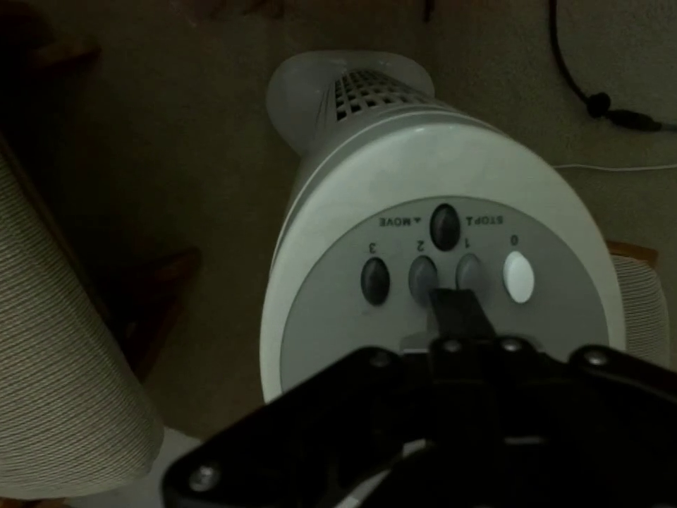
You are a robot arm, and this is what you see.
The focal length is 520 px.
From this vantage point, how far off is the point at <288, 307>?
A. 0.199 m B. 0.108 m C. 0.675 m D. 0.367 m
A

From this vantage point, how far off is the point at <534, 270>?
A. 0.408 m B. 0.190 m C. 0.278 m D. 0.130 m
B

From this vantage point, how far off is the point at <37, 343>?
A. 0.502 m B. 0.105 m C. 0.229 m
A

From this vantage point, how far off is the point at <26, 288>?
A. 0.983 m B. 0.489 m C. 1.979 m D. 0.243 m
B

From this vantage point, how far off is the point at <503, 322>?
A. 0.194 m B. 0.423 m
A

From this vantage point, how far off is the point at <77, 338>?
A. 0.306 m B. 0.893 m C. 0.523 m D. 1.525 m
C

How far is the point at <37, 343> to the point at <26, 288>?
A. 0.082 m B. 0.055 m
B

